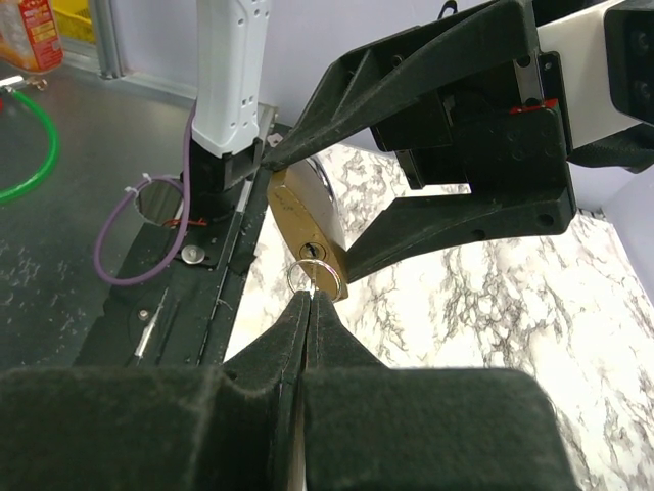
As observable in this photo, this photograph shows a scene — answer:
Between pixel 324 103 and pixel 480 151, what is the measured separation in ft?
0.267

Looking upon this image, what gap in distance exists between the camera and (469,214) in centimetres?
20.1

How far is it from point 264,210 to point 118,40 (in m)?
0.402

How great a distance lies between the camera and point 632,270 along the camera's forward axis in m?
0.767

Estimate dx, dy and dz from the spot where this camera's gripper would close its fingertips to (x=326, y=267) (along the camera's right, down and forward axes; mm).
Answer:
(5, -10, 38)

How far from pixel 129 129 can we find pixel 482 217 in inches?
24.68

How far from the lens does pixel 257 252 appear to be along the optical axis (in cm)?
57.0

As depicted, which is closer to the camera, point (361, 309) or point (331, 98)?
point (331, 98)

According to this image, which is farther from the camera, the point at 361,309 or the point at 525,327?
the point at 525,327

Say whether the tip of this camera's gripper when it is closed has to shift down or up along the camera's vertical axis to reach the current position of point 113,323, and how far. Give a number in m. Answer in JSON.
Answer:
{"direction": "down", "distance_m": 0.067}

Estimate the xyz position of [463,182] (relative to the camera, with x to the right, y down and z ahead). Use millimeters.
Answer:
(78, -38, 233)

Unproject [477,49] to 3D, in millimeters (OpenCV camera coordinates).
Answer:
(58, -77, 156)

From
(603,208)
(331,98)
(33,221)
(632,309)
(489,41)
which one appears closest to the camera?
(489,41)

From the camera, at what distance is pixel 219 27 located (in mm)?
361

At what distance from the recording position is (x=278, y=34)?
2.184ft

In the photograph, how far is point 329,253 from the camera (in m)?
0.183

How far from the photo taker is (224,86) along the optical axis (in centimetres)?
40.1

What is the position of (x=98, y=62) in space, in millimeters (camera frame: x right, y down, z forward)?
(-420, -335, 720)

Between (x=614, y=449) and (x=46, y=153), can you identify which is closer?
(x=614, y=449)

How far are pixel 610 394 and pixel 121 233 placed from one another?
0.726 metres

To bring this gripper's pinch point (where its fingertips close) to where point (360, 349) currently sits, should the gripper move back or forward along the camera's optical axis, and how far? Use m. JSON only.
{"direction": "back", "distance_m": 0.059}

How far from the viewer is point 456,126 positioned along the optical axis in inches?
7.84

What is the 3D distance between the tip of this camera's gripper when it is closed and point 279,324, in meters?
0.042

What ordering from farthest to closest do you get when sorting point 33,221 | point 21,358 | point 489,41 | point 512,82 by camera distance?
point 33,221 → point 21,358 → point 512,82 → point 489,41

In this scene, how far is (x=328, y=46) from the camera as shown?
67.3 centimetres

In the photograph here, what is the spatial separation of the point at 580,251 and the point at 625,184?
0.217 meters

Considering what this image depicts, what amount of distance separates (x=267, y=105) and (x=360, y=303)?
445 millimetres
